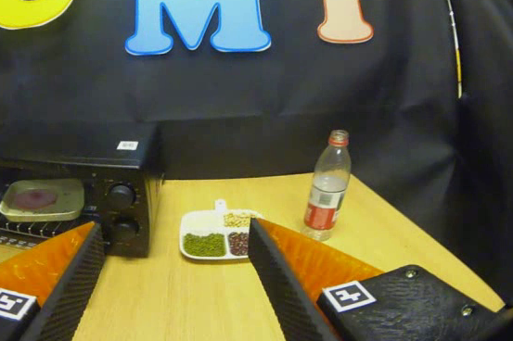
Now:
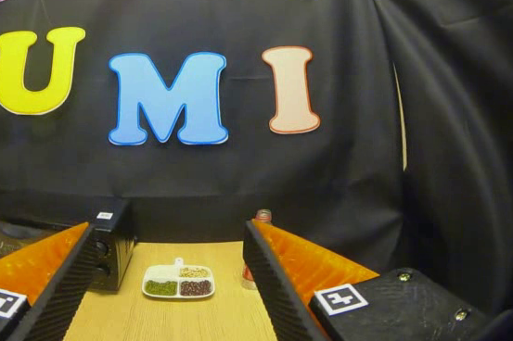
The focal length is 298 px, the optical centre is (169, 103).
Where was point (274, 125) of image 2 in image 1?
[323, 32]
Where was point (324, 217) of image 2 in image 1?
[375, 148]
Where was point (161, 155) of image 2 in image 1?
[191, 65]
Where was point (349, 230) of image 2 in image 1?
[400, 166]
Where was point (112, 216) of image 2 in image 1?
[137, 146]
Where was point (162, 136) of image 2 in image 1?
[192, 42]
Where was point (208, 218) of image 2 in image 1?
[250, 146]
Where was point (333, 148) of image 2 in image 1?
[387, 65]
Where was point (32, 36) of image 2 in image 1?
out of view
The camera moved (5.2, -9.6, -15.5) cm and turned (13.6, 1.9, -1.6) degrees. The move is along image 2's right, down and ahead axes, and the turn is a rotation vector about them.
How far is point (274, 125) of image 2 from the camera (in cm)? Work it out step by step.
In image 1: (323, 32)
Lens distortion: too large to triangulate
Depth ~ 82.8 cm
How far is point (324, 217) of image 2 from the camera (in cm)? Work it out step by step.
In image 1: (375, 148)
Lens distortion: too large to triangulate
Depth ~ 78.3 cm
